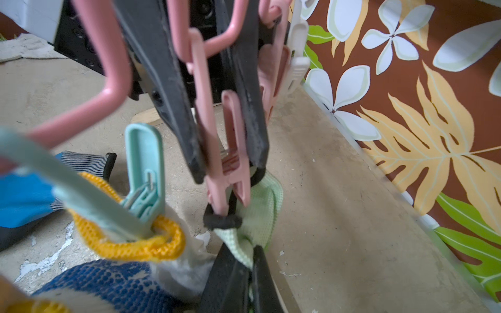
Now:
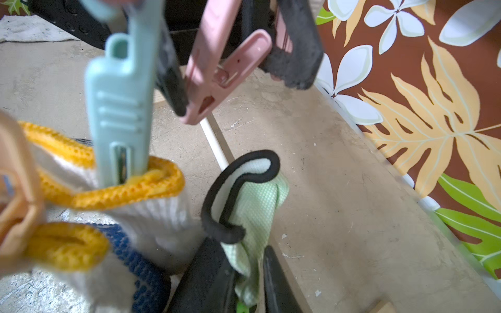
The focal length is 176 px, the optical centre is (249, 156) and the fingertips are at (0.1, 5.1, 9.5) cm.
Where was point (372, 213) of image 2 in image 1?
[369, 231]
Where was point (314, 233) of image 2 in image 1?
[312, 250]
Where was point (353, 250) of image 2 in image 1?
[350, 268]
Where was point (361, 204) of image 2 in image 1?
[359, 221]
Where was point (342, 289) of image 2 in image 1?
[339, 309]
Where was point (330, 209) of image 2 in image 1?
[328, 227]
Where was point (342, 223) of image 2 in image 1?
[340, 240]
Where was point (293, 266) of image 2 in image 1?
[291, 284]
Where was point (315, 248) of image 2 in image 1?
[312, 266]
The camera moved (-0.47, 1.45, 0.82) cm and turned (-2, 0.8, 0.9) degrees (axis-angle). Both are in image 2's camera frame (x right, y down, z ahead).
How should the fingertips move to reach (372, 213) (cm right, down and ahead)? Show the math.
Same point in image 1: (369, 231)
Lens distortion: small
With the camera's turn undone = (369, 231) rotated by (2, -0.8, -0.9) degrees = (365, 221)
Parallax in y = 221 - 213 = 8 px, too small to triangulate
Depth: about 27.6 cm
Right of the camera: about 19.3 cm
Down from the camera: about 8.5 cm
Offset = (right, down, depth) - fingertips = (19.3, 8.5, 27.6) - (0.1, 5.1, 9.5) = (19.2, 3.4, 18.1) cm
Between the fingers? no
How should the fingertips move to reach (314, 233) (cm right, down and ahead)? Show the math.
Same point in image 1: (312, 250)
Lens distortion: small
With the camera's turn undone = (312, 250) rotated by (2, -0.8, -0.9) degrees = (310, 241)
Parallax in y = 241 - 233 = 8 px, too small to triangulate
Depth: about 25.2 cm
Right of the camera: about 9.4 cm
Down from the camera: about 10.3 cm
Offset = (right, down, depth) - fingertips = (9.4, 10.3, 25.2) - (0.1, 5.1, 9.5) = (9.3, 5.2, 15.7) cm
Between the fingers? no
